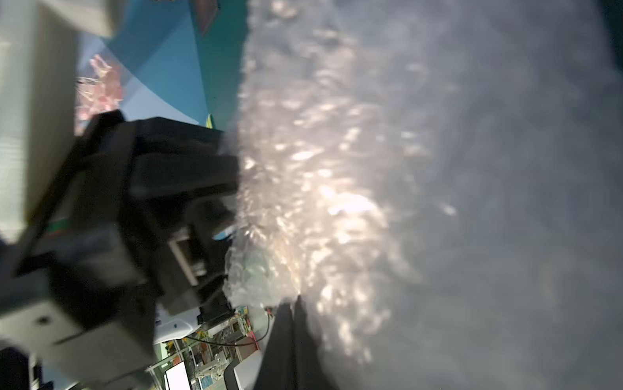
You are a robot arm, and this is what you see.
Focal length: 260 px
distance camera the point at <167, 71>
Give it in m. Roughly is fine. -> 0.52 m.
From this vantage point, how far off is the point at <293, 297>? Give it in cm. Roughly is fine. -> 8 cm.
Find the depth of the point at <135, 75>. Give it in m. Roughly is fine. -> 0.49 m.
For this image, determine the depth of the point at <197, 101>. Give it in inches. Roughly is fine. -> 23 in.
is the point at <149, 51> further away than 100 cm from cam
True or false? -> False.
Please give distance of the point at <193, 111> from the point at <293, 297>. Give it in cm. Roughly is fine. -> 60 cm.
